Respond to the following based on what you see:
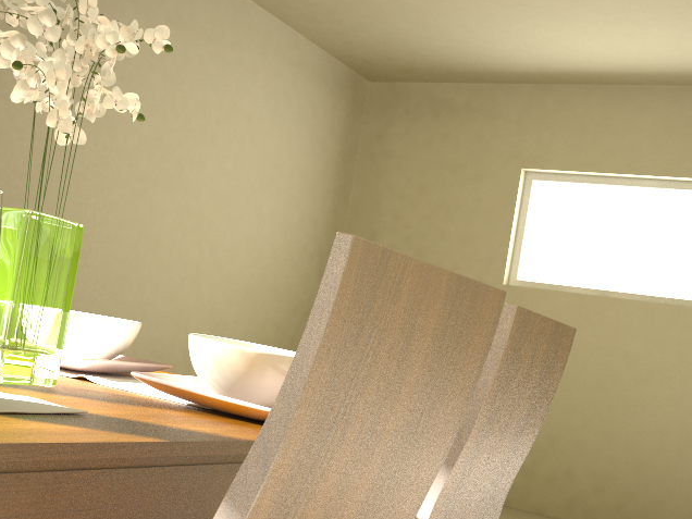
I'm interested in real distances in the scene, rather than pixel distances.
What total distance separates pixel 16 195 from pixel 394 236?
10.6ft

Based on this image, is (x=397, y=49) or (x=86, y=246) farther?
(x=397, y=49)

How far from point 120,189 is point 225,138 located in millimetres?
984

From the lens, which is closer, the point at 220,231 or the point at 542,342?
the point at 542,342

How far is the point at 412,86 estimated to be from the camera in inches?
294

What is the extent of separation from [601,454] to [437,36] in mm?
2948

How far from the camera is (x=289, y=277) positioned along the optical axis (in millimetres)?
6967

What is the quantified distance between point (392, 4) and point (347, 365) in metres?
5.34

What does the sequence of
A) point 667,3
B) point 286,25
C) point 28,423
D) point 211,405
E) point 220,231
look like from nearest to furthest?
point 28,423, point 211,405, point 667,3, point 220,231, point 286,25

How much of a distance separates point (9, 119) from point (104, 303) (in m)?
1.17

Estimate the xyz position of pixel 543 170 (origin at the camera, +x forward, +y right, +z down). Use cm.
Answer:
(686, 140, -63)

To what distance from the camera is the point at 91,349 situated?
1786 millimetres

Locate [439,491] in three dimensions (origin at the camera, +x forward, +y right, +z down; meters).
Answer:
(1.29, 0.13, 0.31)

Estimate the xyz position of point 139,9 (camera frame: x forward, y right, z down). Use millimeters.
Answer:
(5421, -1136, -1377)

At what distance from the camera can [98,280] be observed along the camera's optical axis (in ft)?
17.5

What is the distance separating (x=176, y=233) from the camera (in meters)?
5.86

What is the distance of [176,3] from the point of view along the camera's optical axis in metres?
5.68

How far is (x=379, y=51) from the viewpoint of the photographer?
6866 mm

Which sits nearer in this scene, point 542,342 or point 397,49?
point 542,342

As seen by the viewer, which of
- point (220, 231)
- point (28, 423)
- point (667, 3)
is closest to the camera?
point (28, 423)

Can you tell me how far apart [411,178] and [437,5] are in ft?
5.89

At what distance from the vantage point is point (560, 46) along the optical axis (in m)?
6.11

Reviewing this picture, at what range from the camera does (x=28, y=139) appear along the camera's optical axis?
4.84m
